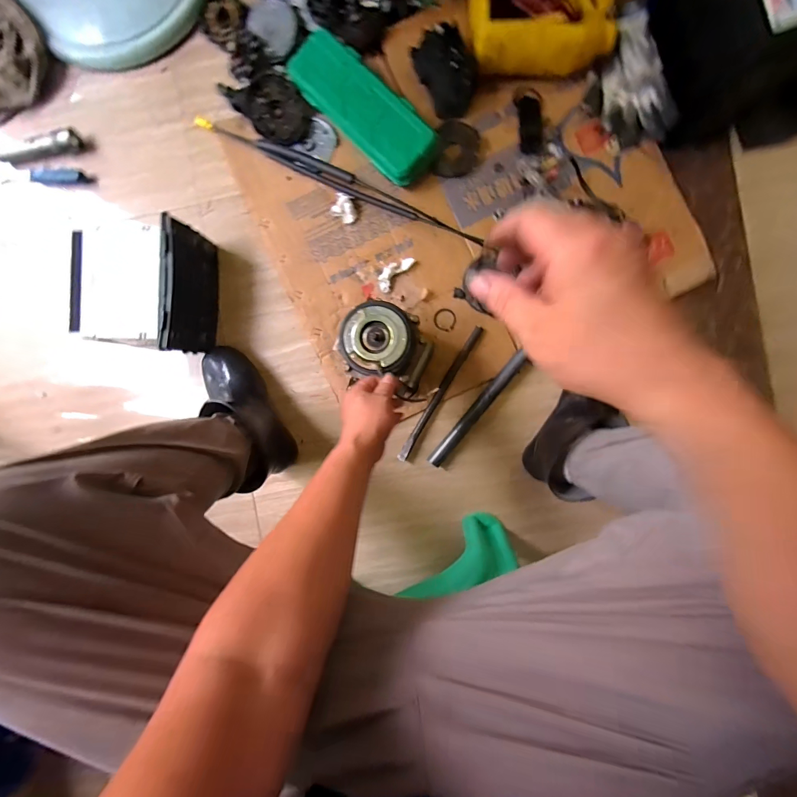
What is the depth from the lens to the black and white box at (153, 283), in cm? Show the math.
Edge pixels: (69, 283), (219, 283)
True size across the view ≈ 25.3 cm
Size in pixels = 219 − 69 = 150 px
Focal length ≈ 390 px
Distance = focal length × true size / size in pixels = 390 × 25.3 / 150 = 65.8 cm
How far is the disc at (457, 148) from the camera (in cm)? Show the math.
Edge pixels: (456, 119), (456, 178)
True size across the view ≈ 10.1 cm
Size in pixels = 178 − 119 = 59 px
Distance = focal length × true size / size in pixels = 390 × 10.1 / 59 = 66.8 cm
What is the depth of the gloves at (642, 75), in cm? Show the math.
Edge pixels: (625, 7), (664, 139)
True size across the view ≈ 22.3 cm
Size in pixels = √((664 − 625)² + (139 − 7)²) = 138 px
Distance = focal length × true size / size in pixels = 390 × 22.3 / 138 = 63.0 cm
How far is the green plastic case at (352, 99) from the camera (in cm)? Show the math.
Edge pixels: (301, 44), (427, 168)
True size across the view ≈ 29.5 cm
Size in pixels = √((427 − 301)² + (168 − 44)²) = 177 px
Distance = focal length × true size / size in pixels = 390 × 29.5 / 177 = 65.0 cm
